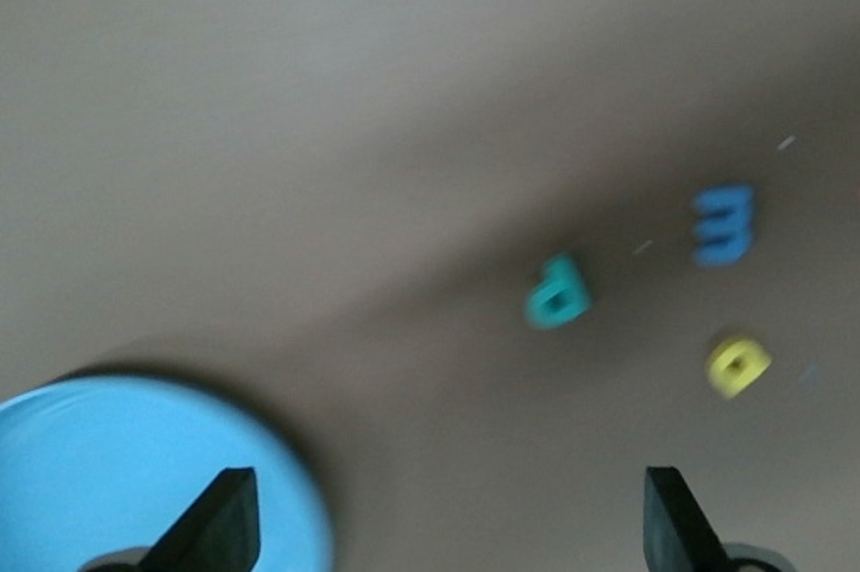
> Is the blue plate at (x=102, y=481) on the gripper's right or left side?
Left
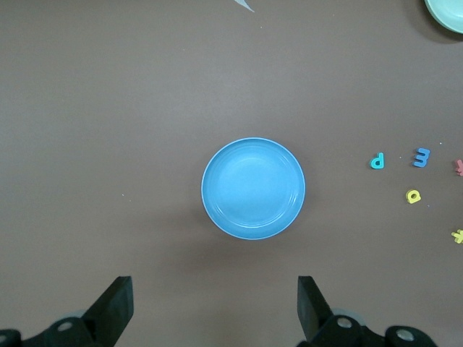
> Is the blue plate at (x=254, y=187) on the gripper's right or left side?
Right
